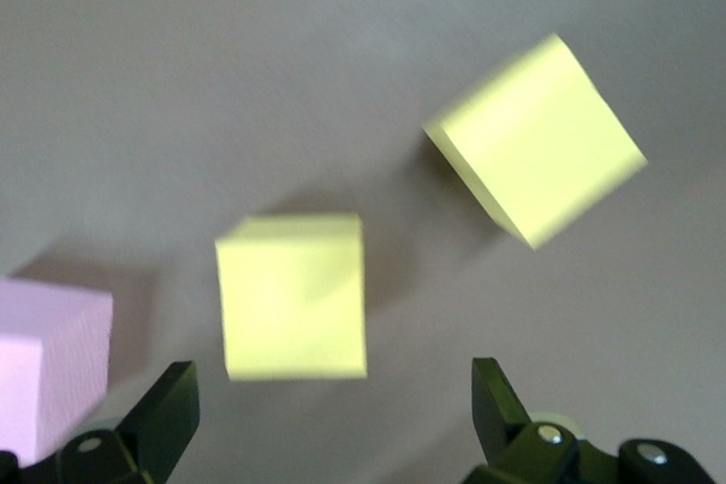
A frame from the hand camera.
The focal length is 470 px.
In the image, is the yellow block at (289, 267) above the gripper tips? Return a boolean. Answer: True
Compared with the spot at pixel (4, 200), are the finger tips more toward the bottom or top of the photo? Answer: Bottom
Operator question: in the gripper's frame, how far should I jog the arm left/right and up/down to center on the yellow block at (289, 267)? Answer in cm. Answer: 2.1 centimeters left and 2.6 centimeters up
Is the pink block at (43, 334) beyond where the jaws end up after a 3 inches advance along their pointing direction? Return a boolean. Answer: False
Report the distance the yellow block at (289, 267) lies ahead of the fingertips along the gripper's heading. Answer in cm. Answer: Approximately 3.5 centimeters
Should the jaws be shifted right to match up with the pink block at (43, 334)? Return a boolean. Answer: False
